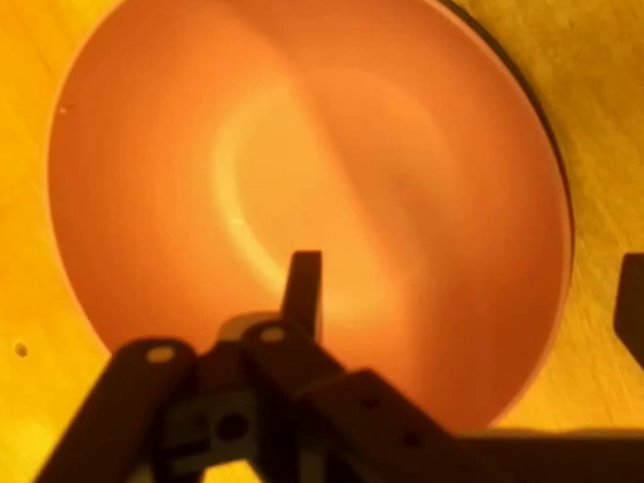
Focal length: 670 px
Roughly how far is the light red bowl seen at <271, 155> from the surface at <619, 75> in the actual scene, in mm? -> 136
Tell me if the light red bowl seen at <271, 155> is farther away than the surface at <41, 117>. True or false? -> false
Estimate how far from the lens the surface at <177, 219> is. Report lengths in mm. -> 276
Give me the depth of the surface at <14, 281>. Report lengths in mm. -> 373
